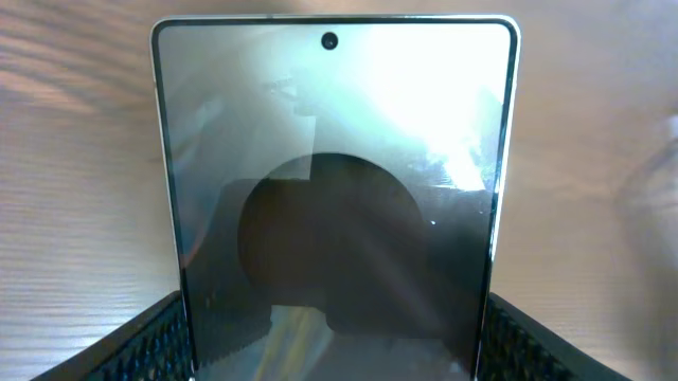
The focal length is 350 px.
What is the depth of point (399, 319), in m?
0.091
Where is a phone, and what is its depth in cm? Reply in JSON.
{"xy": [335, 114], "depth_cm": 7.7}
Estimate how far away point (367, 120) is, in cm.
7.8
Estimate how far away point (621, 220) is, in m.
0.360
